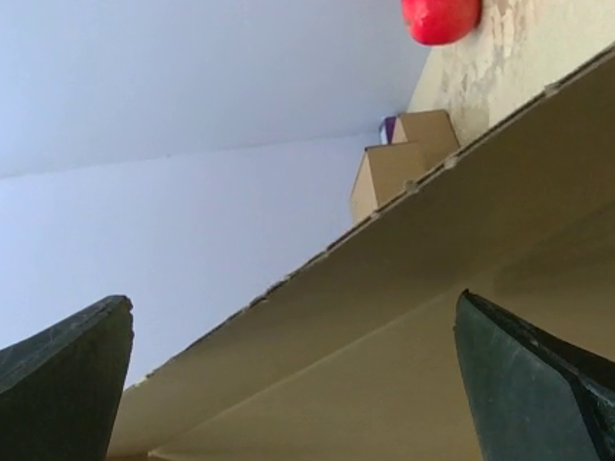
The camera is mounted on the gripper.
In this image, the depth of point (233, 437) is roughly 0.237 m.
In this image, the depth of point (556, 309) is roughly 0.153 m.
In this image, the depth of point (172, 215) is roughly 0.901 m.
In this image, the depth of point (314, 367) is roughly 0.183 m.
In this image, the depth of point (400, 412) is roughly 0.216 m.
